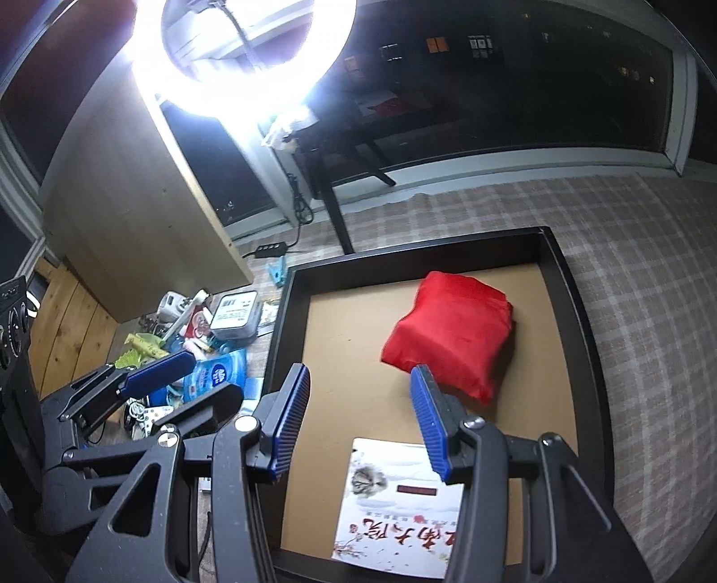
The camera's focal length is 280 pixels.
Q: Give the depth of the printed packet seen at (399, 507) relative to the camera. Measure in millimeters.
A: 169 millimeters or so.
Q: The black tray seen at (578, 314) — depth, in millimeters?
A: About 191 millimeters from the camera.
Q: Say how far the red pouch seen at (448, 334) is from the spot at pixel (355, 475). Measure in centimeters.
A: It comes to 14.3 centimeters.
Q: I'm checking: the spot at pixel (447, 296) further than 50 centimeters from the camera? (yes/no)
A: No
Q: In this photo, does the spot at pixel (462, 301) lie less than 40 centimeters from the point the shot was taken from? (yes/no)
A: Yes
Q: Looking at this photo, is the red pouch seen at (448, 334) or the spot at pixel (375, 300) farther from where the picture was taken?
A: The spot at pixel (375, 300) is further away.
